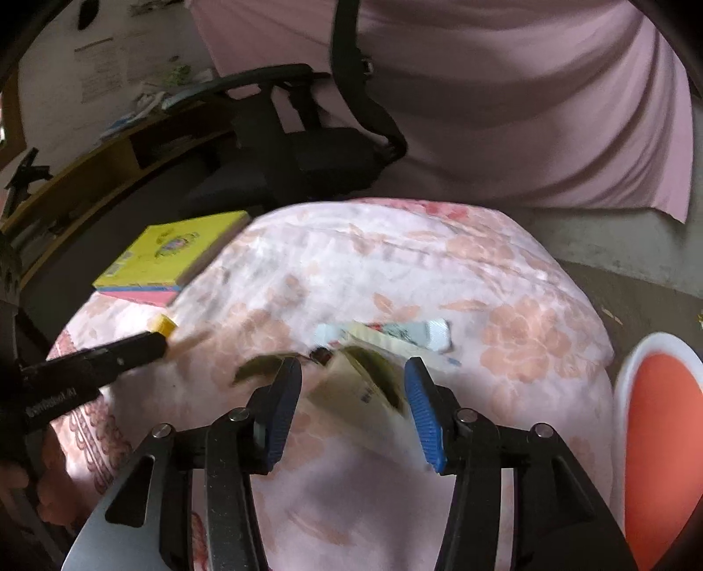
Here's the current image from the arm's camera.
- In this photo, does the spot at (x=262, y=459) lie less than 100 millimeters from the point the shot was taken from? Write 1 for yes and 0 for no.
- 1
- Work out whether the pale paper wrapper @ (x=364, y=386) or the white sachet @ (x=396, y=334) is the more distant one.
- I'd go with the white sachet.
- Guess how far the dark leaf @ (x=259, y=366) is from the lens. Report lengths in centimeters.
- About 14.6 centimeters.
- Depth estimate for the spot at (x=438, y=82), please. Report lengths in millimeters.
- The spot at (x=438, y=82) sits about 593 millimeters away.
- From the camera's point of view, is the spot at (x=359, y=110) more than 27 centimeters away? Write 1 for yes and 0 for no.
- 1
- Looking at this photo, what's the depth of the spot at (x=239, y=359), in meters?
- Approximately 0.154 meters.
